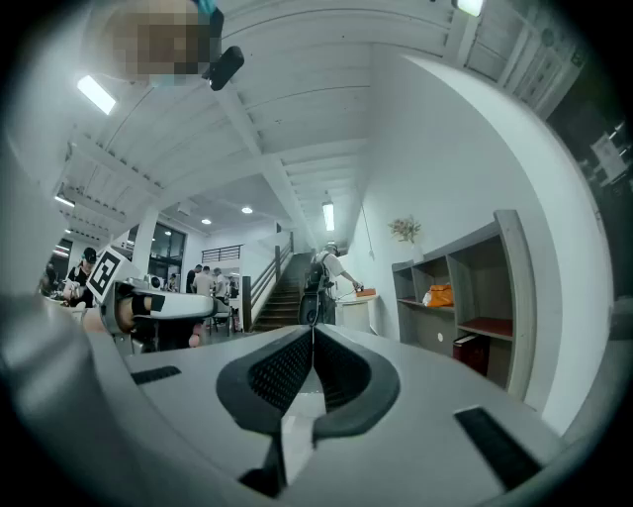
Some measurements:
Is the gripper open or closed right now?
The gripper looks closed, with its two black fingers meeting at the tips.

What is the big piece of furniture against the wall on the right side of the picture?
A grey shelving unit

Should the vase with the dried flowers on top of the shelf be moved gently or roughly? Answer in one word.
Gently

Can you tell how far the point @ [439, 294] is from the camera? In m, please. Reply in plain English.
I'd say 0.5 m.

